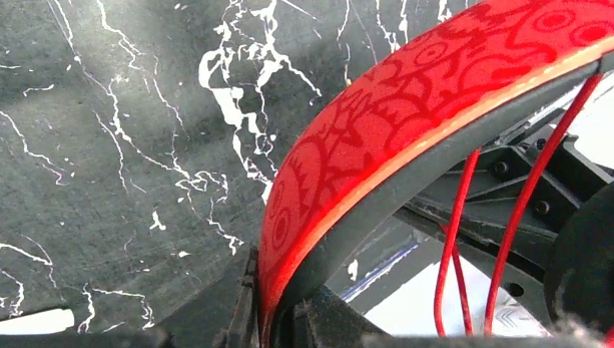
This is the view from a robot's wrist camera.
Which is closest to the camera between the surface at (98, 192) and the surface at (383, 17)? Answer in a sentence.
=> Between the surface at (383, 17) and the surface at (98, 192), the nearer to the camera turns out to be the surface at (98, 192).
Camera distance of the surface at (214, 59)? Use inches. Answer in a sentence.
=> The photo places the surface at (214, 59) at a depth of 9.4 inches.
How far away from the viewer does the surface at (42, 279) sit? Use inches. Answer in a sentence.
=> The surface at (42, 279) lies at roughly 9.1 inches from the camera.
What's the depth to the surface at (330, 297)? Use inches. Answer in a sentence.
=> The photo places the surface at (330, 297) at a depth of 3.7 inches.
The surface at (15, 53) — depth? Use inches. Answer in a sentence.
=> The distance from the camera to the surface at (15, 53) is 7.1 inches.
